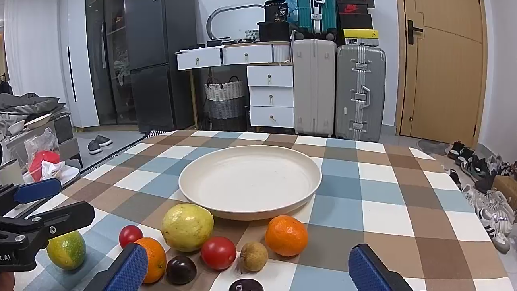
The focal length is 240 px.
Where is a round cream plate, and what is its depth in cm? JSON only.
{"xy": [242, 182], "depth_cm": 36.0}
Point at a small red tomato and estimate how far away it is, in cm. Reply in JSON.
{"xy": [217, 250], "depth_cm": 20.8}
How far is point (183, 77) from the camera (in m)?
2.042
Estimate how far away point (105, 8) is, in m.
1.885
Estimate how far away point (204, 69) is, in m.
2.158
